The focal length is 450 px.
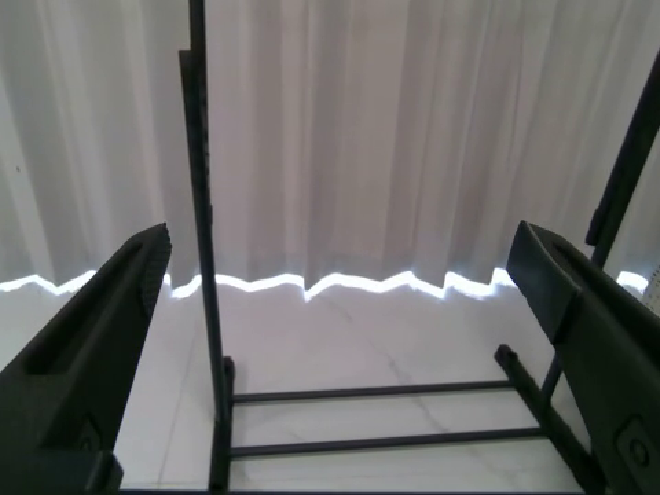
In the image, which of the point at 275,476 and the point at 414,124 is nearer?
the point at 275,476

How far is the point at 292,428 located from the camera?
0.967 meters

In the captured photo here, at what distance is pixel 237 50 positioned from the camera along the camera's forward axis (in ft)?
3.605

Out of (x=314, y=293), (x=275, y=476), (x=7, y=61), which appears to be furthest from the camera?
(x=314, y=293)

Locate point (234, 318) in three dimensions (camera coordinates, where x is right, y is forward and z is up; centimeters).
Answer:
(-27.3, 126.6, -20.3)

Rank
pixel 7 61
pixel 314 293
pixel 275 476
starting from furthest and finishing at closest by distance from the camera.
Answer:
pixel 314 293 > pixel 7 61 > pixel 275 476

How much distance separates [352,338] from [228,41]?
83.4 centimetres

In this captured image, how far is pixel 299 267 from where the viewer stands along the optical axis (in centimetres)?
137.3

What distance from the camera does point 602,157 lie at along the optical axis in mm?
1370

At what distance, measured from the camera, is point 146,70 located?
3.550 ft

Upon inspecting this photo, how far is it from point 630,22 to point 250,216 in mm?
1135

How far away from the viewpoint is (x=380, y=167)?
128.3cm

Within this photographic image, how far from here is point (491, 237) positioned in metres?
1.418

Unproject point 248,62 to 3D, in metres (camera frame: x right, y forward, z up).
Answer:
(-0.206, 1.114, 0.464)

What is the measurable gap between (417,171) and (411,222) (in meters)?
0.160

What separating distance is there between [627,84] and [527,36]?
1.118 ft

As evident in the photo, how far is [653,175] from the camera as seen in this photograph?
4.619 ft

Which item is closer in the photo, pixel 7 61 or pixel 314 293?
pixel 7 61

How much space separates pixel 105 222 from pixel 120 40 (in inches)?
19.17

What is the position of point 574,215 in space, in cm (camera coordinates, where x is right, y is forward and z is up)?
(75.9, 143.7, 10.0)

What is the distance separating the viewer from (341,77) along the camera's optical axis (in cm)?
117.2

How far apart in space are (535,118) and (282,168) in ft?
2.377

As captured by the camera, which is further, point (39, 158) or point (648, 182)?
point (648, 182)
